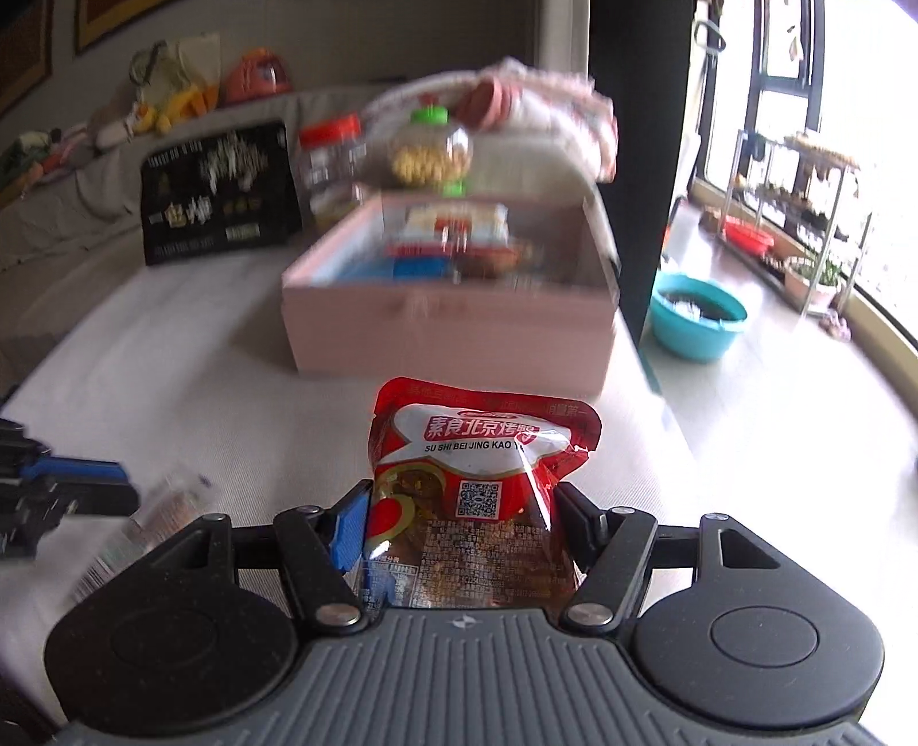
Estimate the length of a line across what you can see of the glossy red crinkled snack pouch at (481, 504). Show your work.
Actual size ~ 5.4 cm
Edges: (373, 491), (555, 514)
Size in pixels = sqrt((555 - 373)**2 + (514 - 491)**2) = 183 px
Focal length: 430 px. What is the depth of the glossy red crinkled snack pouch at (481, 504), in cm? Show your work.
Distance = focal length * actual size / size in pixels = 430 * 5.4 / 183 = 12.7 cm
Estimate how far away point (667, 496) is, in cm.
19.9
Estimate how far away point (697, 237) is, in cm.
223.5
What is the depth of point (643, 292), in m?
1.145
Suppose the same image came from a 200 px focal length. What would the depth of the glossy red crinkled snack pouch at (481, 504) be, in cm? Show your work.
Distance = focal length * actual size / size in pixels = 200 * 5.4 / 183 = 5.9 cm
